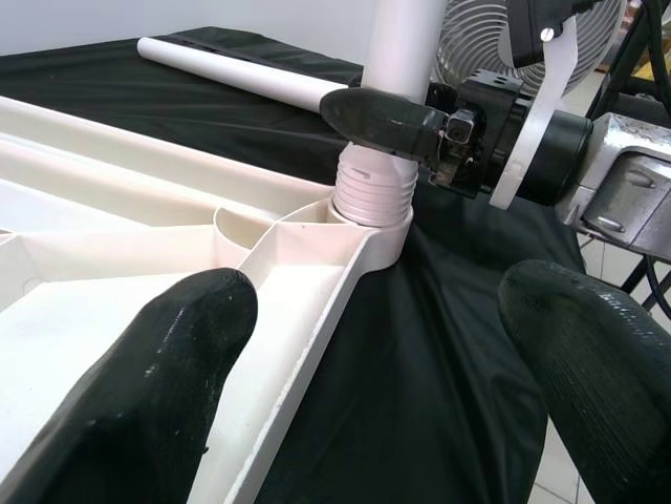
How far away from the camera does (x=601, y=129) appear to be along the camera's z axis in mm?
193

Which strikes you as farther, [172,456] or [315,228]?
[315,228]

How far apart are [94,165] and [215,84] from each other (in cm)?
22.9

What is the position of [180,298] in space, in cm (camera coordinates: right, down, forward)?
(-2.8, 0.9, 7.6)

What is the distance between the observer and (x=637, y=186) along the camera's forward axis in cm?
18.7

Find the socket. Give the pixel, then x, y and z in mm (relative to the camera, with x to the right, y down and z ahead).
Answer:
[392,243], at (35, -3, 262)

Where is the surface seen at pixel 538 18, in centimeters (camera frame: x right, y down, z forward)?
(8.2, -9.3, 17.1)

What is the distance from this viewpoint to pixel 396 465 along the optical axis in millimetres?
173

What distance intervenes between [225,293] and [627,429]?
2.84 inches

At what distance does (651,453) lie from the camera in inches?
2.30

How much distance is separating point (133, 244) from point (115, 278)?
2.2cm

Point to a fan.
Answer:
(477,38)

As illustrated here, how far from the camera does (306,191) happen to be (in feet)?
0.955

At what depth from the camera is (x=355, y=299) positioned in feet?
0.796

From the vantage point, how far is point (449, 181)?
0.743ft

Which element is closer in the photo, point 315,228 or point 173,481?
point 173,481

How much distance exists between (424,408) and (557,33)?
0.555 ft

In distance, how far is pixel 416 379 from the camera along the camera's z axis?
0.670ft

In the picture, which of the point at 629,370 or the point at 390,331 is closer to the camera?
the point at 629,370
